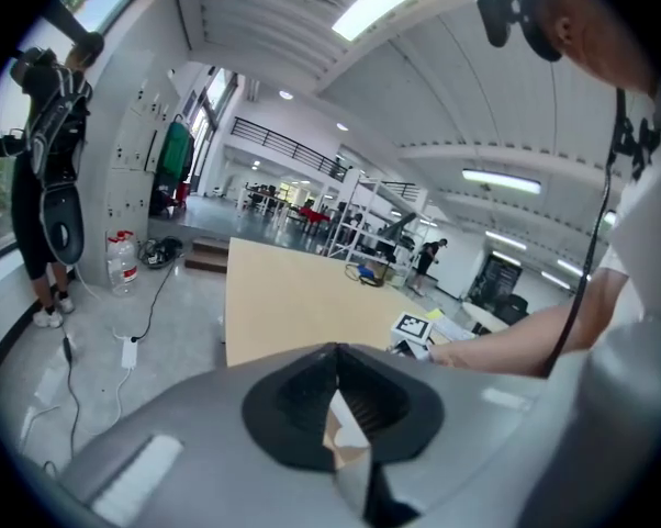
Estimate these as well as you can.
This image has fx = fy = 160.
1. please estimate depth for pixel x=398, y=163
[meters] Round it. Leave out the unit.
2.97
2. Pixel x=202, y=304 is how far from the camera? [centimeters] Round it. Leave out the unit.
119
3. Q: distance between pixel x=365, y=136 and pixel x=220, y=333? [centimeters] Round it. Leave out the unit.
341
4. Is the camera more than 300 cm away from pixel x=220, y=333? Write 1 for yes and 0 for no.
0
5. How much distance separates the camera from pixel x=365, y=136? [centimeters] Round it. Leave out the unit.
248
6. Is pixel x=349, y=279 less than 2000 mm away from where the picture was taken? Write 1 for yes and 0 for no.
1
